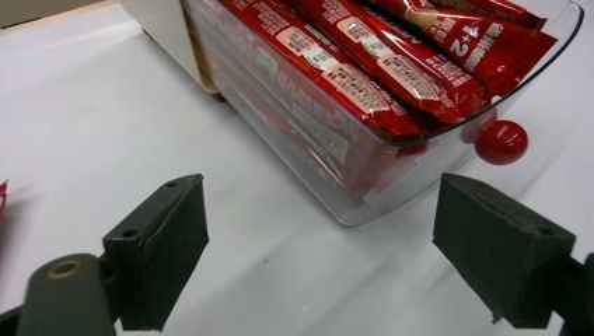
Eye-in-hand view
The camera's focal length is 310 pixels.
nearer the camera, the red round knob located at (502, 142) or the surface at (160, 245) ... surface at (160, 245)
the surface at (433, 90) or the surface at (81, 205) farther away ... surface at (81, 205)
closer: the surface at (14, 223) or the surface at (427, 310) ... surface at (427, 310)
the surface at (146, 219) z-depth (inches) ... 2.7
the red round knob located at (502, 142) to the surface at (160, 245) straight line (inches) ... 4.7
